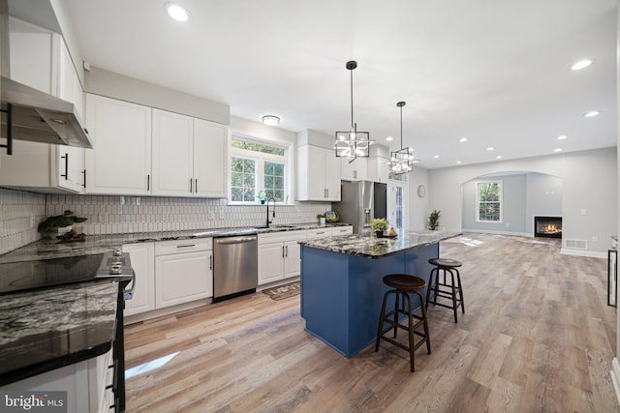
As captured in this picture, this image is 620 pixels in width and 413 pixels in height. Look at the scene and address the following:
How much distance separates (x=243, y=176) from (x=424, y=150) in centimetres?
490

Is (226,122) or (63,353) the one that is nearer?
(63,353)

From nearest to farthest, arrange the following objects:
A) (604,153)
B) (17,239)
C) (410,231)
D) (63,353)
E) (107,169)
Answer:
(63,353)
(17,239)
(107,169)
(410,231)
(604,153)

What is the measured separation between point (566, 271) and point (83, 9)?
783 cm

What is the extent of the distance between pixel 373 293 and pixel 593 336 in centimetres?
224

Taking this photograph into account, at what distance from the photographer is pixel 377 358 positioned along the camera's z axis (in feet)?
6.68

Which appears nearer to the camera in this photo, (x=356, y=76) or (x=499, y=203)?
(x=356, y=76)

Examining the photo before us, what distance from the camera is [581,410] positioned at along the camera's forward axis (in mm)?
1529

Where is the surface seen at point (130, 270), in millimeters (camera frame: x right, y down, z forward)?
(-1090, 388, 1471)

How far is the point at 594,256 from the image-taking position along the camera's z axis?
19.7 feet

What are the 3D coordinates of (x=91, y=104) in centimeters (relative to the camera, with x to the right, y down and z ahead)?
(-234, -109, 259)

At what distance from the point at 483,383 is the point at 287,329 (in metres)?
1.67

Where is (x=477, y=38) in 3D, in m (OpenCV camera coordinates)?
(1.48, -1.49, 2.14)

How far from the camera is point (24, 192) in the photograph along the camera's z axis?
7.04 feet

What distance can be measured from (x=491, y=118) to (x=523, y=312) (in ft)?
10.0

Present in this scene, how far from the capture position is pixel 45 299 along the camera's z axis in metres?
0.94

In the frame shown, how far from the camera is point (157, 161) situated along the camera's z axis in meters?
2.98

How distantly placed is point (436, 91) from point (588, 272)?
15.9 feet

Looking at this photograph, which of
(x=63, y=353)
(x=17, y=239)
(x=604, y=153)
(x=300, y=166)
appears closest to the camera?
(x=63, y=353)

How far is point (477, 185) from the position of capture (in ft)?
35.1

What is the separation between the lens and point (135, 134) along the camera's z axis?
2.84 metres

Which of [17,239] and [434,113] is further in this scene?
[434,113]

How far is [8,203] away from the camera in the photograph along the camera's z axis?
181cm
